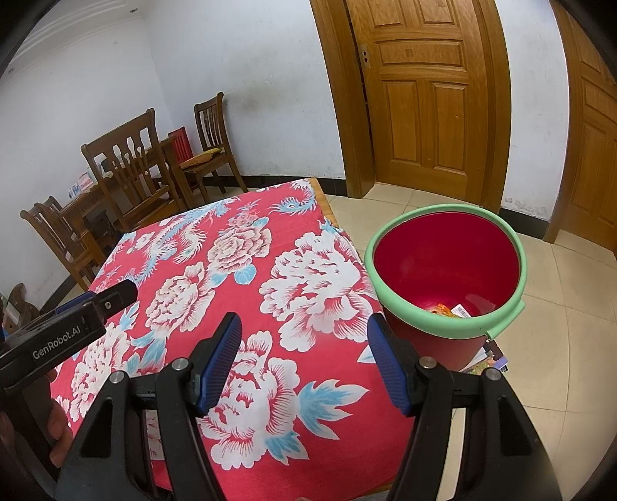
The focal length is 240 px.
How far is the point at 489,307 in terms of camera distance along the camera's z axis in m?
0.346

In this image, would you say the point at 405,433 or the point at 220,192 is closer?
the point at 405,433

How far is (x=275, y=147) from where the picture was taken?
65.06 inches

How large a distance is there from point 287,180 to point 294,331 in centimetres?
171.0

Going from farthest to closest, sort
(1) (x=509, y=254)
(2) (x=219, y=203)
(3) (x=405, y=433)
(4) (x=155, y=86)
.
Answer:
(4) (x=155, y=86), (2) (x=219, y=203), (1) (x=509, y=254), (3) (x=405, y=433)

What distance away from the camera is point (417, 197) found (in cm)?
140.6

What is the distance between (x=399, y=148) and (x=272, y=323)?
5.014 ft

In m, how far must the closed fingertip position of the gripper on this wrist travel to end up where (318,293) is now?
0.130

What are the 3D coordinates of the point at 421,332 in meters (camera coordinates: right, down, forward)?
(0.134, 0.089, 0.244)

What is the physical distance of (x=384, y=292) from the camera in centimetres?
26.5

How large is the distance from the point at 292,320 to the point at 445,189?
1.522 m

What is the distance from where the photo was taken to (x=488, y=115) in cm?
85.4

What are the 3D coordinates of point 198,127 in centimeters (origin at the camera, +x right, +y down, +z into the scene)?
(-97.8, -115.2, 175.5)

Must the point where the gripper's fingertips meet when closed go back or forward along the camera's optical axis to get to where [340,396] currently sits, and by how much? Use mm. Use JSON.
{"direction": "forward", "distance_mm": 39}

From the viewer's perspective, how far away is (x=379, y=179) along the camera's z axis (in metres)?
1.615

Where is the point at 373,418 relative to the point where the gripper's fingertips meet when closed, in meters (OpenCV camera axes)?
(0.051, 0.090, 0.018)

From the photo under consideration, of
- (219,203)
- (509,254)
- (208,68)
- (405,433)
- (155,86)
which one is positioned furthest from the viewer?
(155,86)

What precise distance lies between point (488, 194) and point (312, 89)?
1188 mm

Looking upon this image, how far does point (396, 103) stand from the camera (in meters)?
1.187

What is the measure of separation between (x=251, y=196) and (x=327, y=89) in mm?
1076

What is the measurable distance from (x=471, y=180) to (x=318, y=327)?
4.896ft

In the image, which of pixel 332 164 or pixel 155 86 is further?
pixel 155 86

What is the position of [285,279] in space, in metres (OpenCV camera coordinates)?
(-0.025, 0.029, 0.288)

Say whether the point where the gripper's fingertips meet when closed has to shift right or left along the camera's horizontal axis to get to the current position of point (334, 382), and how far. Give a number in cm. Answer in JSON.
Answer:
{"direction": "right", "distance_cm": 2.3}

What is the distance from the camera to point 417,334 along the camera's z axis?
0.828ft

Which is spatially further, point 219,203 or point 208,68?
point 208,68

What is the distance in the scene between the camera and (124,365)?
217 mm
